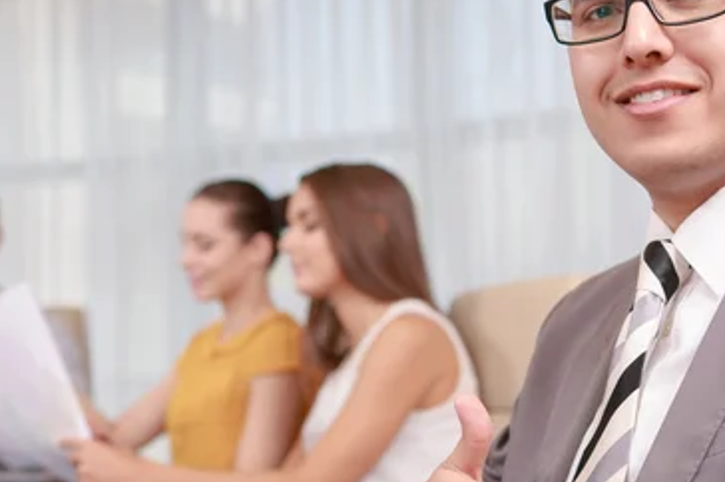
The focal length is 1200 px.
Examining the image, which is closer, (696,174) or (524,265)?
(696,174)

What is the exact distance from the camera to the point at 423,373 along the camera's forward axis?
7.68 feet

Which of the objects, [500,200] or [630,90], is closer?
[630,90]

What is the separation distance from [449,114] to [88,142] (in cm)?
171

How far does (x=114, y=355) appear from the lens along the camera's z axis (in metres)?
5.27

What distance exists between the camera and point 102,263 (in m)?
5.32

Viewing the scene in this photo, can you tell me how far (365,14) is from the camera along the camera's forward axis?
196 inches

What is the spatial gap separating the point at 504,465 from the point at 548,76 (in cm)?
340

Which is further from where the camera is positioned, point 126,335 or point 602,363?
point 126,335

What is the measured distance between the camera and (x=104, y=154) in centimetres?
536

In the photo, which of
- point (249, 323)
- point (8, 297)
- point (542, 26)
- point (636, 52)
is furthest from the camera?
point (542, 26)

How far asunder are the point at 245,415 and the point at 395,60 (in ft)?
7.86

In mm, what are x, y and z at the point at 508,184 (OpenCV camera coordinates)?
(562, -217, 4605)

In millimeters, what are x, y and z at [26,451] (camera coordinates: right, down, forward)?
(-659, 413, 2344)

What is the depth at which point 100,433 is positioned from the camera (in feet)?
9.22

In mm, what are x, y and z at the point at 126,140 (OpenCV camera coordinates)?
(-1050, -447, 5339)

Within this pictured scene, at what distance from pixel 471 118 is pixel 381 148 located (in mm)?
428

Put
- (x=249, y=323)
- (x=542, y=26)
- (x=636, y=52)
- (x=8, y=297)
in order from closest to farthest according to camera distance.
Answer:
(x=636, y=52), (x=8, y=297), (x=249, y=323), (x=542, y=26)

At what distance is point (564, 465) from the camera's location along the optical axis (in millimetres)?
1148

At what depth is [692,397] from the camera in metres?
0.98

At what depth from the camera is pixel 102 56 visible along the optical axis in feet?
17.8

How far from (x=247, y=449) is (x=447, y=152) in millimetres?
2287

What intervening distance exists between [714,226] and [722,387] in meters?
0.18
